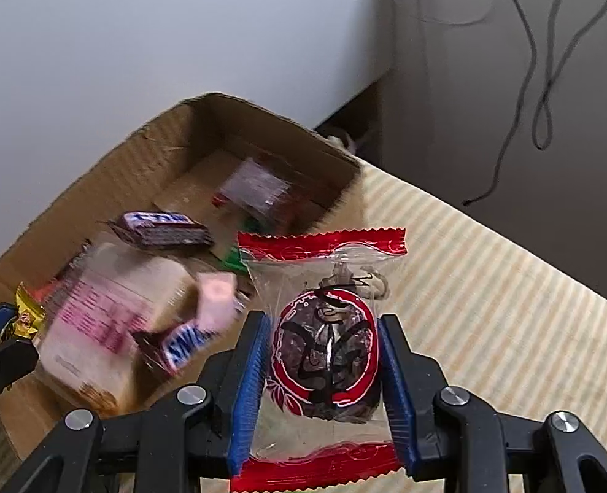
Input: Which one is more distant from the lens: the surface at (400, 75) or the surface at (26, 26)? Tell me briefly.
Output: The surface at (400, 75) is deeper.
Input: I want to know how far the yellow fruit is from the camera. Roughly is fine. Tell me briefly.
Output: This image doesn't seem to have a yellow fruit in it.
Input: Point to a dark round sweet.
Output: (324, 355)
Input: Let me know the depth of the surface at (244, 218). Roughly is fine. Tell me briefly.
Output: Approximately 27 cm.
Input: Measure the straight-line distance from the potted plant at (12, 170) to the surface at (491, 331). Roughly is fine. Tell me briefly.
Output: I can't see the potted plant here.
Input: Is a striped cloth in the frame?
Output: yes
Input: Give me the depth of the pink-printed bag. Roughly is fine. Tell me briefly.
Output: Its depth is about 20 cm.
